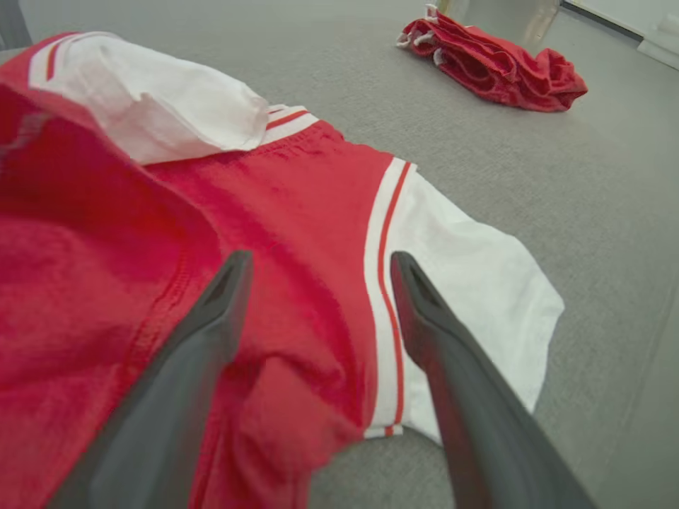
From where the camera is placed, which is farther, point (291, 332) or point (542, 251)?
point (542, 251)

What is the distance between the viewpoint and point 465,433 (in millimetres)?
64

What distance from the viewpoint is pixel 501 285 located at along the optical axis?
0.577 feet

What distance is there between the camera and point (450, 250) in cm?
18.5

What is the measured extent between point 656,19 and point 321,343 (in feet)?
11.179

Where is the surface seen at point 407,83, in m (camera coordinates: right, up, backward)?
(0.065, 0.165, -0.329)

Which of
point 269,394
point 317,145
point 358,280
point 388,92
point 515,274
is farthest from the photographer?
point 388,92

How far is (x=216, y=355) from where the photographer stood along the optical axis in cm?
7.6

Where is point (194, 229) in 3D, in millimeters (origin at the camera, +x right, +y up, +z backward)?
(-58, 10, -133)

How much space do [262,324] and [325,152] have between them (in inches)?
4.75

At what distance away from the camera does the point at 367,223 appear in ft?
0.602

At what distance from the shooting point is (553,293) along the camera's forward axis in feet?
0.629

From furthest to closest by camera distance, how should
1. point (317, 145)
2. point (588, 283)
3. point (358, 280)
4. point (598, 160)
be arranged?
point (598, 160), point (588, 283), point (317, 145), point (358, 280)

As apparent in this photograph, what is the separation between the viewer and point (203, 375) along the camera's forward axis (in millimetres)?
70

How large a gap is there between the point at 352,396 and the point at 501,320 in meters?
0.084

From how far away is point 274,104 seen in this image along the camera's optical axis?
24.4 cm

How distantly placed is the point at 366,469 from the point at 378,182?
0.473 ft

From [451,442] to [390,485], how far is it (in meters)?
0.079

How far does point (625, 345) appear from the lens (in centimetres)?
22.0

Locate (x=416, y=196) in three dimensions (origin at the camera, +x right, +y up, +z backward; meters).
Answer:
(0.046, 0.035, -0.206)

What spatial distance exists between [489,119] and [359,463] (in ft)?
1.036

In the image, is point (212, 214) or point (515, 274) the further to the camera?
point (515, 274)

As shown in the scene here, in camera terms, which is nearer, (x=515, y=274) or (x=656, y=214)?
(x=515, y=274)
